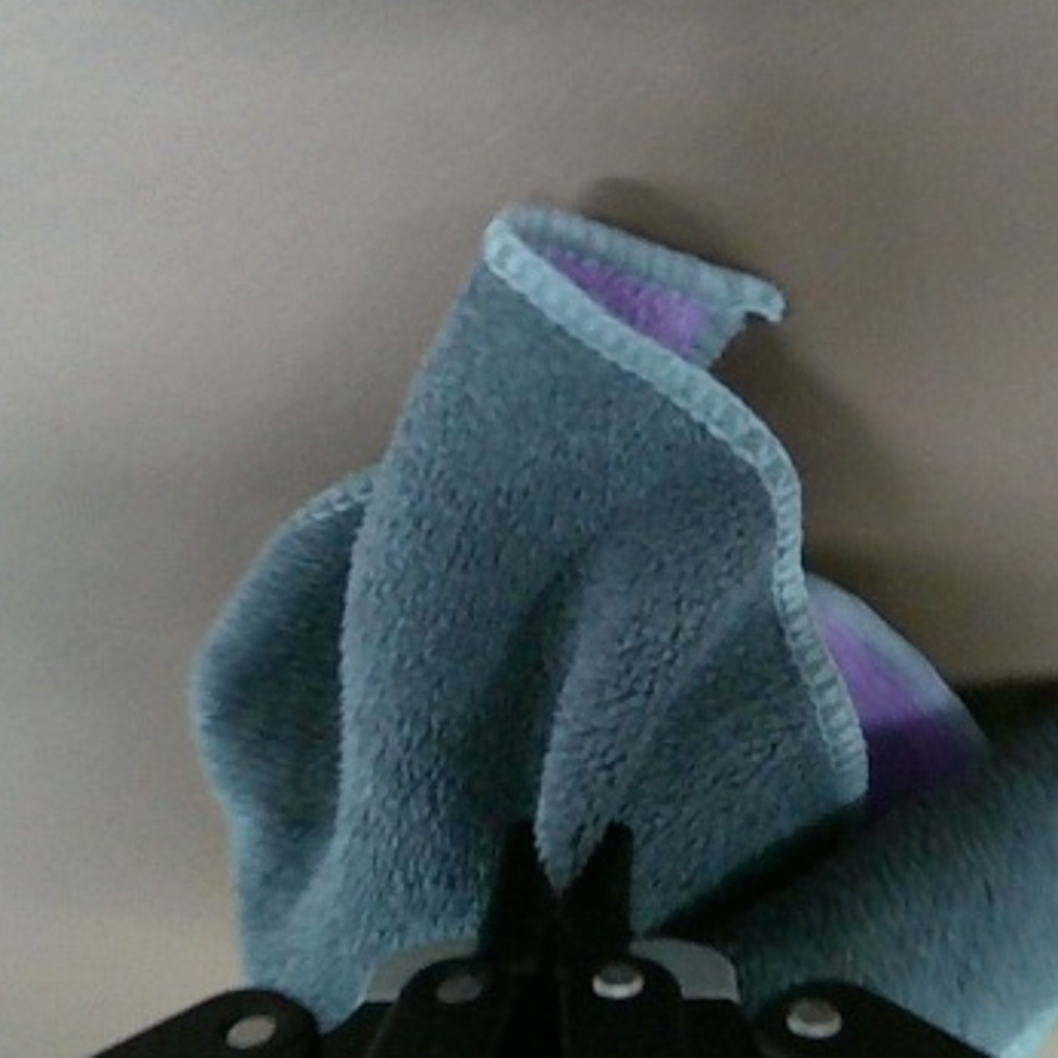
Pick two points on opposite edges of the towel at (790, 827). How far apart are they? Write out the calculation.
Physical span ≈ 12.7 cm
Edges: (319, 497), (1057, 1015)
Apparent span = √((1057 - 319)² + (1015 - 497)²) = 902 px
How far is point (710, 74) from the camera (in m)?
0.144
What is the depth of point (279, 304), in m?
0.178
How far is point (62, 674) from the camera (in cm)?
24.8
